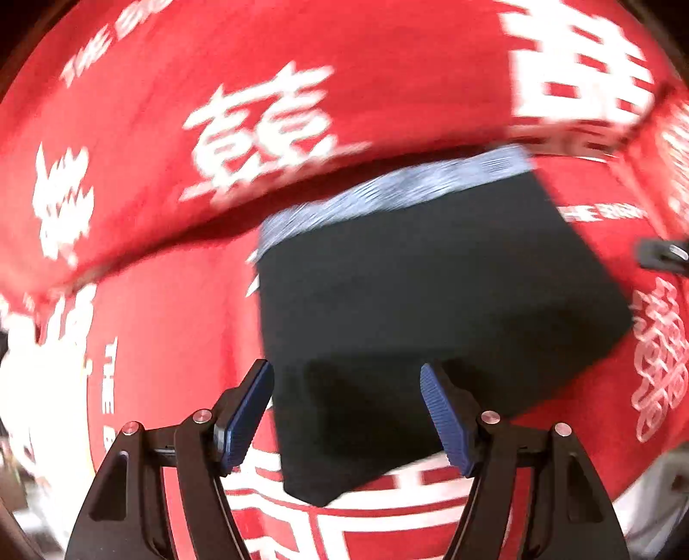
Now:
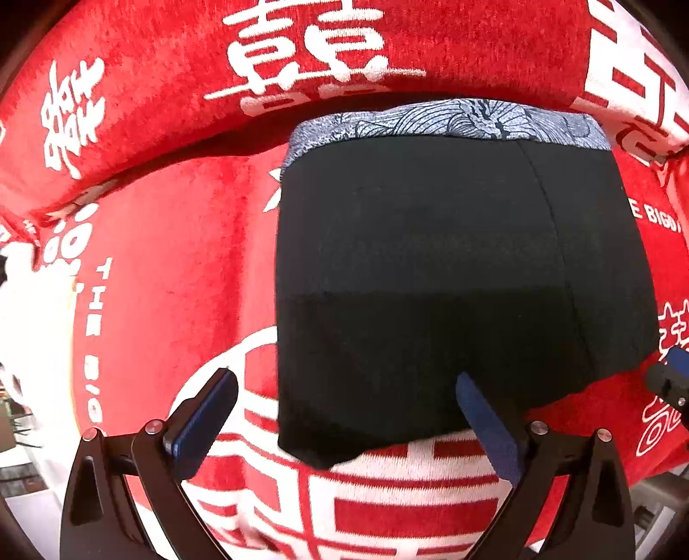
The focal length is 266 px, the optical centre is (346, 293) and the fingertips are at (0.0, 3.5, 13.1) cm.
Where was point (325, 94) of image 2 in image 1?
[283, 183]
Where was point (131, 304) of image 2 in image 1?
[140, 381]
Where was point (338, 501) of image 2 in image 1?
[346, 534]
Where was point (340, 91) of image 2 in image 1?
[295, 179]
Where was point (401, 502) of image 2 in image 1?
[402, 528]
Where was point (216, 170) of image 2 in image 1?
[202, 257]
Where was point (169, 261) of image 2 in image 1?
[169, 342]
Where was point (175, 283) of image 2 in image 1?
[178, 363]
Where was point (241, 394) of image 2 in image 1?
[252, 453]
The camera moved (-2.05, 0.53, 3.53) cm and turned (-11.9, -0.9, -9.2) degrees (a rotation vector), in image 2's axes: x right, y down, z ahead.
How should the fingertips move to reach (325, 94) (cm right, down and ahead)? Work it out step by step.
Same point in image 1: (283, 183)
Lens distortion: too large to triangulate
Estimated depth ≈ 19.5 cm
Right of the camera ≈ -1.9 cm
Down from the camera ≈ -18.4 cm
Offset = (right, down, depth) − fingertips = (-1.9, -18.4, 19.5) − (0.0, 3.5, 13.1) = (-1.9, -21.9, 6.4) cm
Between the fingers? no
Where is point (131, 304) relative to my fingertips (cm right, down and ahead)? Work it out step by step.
Same point in image 1: (140, 381)
Lens distortion: too large to triangulate
Estimated depth ≈ 22.1 cm
Right of the camera ≈ -23.6 cm
Down from the camera ≈ 1.2 cm
Offset = (right, down, depth) − fingertips = (-23.6, 1.2, 22.1) − (0.0, 3.5, 13.1) = (-23.6, -2.3, 9.0) cm
Between the fingers? no
